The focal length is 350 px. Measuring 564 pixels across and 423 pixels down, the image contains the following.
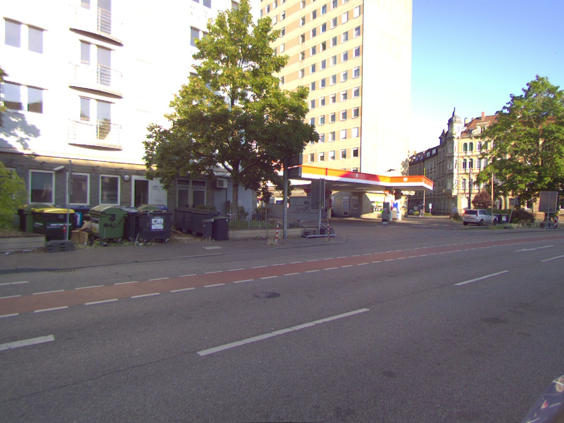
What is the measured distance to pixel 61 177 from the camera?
17.3m

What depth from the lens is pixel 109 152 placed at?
18810 mm

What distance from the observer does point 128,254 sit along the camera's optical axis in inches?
462

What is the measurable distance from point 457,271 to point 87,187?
57.4 feet

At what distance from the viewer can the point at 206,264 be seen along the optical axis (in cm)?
991

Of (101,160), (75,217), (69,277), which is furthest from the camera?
(101,160)

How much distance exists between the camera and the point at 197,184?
22359 mm

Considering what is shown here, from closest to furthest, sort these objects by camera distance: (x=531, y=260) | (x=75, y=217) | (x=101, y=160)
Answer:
(x=531, y=260)
(x=75, y=217)
(x=101, y=160)

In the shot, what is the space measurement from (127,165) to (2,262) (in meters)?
10.6

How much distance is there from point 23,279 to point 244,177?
14.0 meters

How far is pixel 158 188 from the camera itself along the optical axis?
20614 mm

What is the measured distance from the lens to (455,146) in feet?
254

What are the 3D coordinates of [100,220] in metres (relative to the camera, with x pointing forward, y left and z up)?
(13.50, 7.00, -0.32)

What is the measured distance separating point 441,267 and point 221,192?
1656cm

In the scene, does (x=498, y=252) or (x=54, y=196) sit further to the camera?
(x=54, y=196)

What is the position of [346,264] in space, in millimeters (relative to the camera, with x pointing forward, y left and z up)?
(9794, -1809, -1440)

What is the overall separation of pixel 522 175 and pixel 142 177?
39.7 m

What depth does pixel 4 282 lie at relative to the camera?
7.49 m

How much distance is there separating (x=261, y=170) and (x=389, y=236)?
817 centimetres

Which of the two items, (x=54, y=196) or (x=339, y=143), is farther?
(x=339, y=143)

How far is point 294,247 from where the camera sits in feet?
47.3

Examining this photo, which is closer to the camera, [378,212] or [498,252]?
[498,252]

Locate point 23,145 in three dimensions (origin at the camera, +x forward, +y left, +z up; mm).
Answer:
(16341, 12058, 2989)
